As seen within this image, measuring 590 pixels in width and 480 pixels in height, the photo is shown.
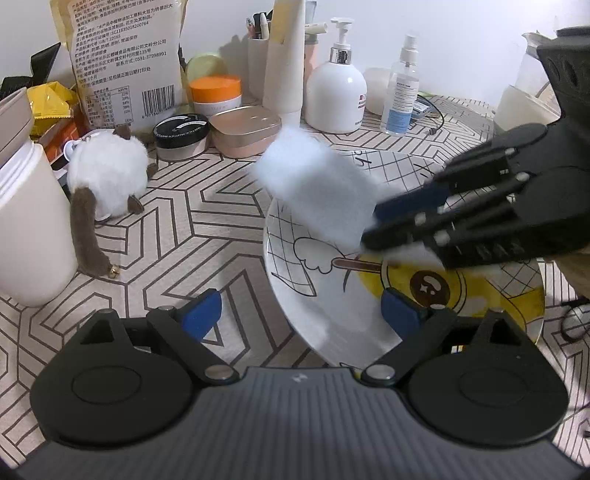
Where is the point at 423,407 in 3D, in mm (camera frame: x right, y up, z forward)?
(25, -35, 42)

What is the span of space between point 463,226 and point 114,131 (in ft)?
0.864

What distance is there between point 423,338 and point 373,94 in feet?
1.198

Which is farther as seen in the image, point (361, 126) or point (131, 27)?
point (361, 126)

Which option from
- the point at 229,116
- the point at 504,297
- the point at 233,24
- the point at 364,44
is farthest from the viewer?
the point at 364,44

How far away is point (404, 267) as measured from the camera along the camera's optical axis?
175mm

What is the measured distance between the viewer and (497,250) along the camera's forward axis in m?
0.090

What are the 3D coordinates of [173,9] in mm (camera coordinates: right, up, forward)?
(-130, 230, 195)

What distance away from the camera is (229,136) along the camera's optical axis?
0.254 m

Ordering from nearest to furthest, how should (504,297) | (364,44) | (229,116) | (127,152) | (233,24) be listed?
(504,297) → (127,152) → (229,116) → (233,24) → (364,44)

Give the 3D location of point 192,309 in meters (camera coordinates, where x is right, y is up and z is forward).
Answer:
(-0.047, -0.036, 0.114)

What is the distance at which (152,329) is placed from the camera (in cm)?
8.3

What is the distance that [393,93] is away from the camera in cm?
29.9

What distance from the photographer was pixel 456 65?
0.492 m

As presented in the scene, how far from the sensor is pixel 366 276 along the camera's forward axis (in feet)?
0.557

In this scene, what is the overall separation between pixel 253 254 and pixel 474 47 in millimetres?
704

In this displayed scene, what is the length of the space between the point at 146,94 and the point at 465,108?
0.625m

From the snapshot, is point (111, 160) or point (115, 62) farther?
point (115, 62)

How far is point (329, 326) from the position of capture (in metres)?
0.140

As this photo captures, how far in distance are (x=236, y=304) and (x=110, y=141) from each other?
16.7cm

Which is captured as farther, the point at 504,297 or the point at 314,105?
the point at 314,105

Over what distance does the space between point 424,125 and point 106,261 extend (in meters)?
0.439

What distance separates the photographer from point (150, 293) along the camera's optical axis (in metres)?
0.159
